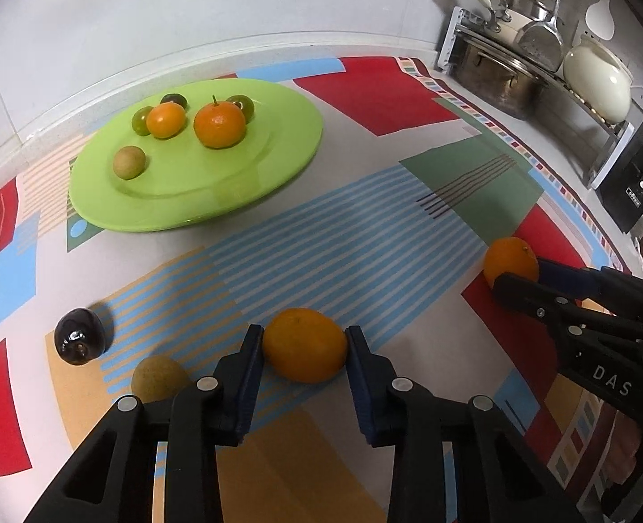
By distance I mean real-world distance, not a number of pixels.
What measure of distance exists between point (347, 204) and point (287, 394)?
12.3cm

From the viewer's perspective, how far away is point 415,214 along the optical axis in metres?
0.18

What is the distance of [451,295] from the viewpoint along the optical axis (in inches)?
6.00

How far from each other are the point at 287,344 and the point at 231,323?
43mm

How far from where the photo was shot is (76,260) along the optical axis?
0.430 feet

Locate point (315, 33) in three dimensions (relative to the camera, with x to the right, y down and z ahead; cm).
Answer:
(-0.2, -32.1, 28.9)

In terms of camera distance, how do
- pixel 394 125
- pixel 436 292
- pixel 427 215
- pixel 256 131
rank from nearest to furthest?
pixel 436 292 → pixel 427 215 → pixel 256 131 → pixel 394 125

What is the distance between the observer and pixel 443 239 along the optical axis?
176 millimetres

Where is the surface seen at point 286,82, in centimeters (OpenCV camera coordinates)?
(-4.0, -22.0, 28.4)

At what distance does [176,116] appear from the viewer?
0.611 ft

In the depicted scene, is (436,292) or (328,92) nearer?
(436,292)

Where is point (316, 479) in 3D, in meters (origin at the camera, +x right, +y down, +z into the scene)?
(-0.001, 0.096, 0.093)

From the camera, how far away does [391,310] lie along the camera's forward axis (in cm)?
14.3

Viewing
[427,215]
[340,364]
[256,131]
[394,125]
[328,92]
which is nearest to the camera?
[340,364]

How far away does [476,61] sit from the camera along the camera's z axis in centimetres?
35.0

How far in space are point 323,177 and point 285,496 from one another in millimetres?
196

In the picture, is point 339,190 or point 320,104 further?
point 320,104

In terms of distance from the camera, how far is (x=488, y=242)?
0.597ft

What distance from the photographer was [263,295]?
13.9cm

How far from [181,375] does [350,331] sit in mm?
74

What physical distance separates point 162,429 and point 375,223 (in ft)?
0.52

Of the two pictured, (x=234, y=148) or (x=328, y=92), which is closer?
(x=234, y=148)

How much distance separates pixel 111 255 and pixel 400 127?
280 millimetres
